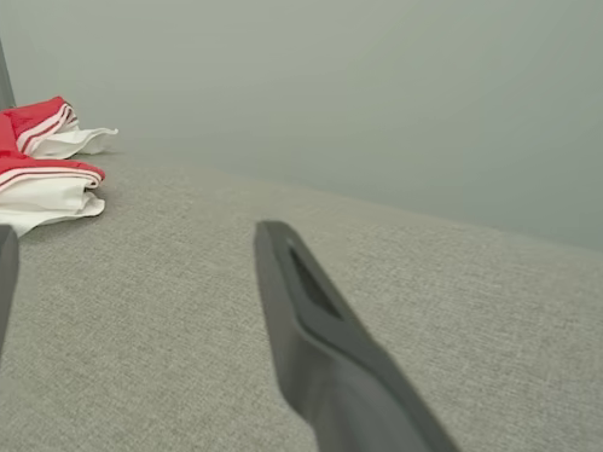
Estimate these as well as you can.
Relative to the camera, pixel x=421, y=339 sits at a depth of 0.314 m.
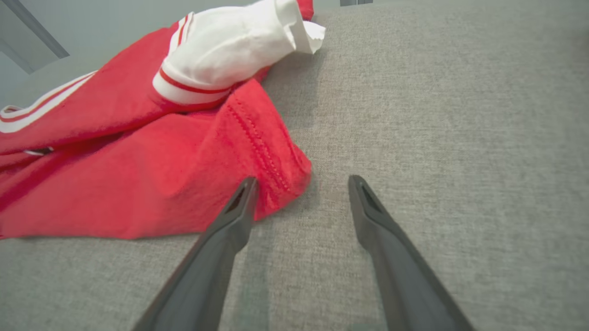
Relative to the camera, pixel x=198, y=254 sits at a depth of 0.067 m.
